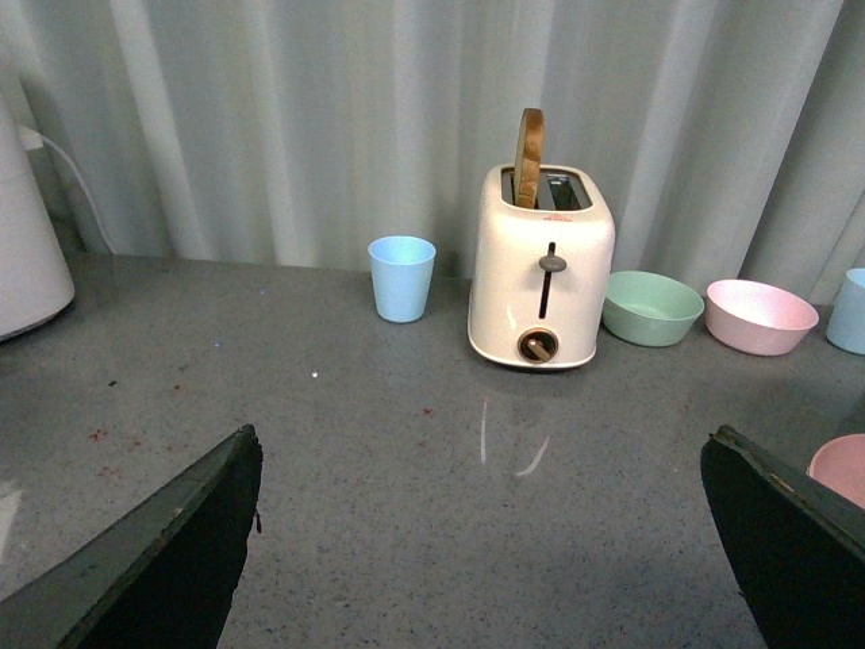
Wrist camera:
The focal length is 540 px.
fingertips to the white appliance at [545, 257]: 39.4 centimeters
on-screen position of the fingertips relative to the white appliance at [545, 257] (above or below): below
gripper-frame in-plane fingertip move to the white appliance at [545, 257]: right by 9.2 centimeters; down by 11.1 centimeters
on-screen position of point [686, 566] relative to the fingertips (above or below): below
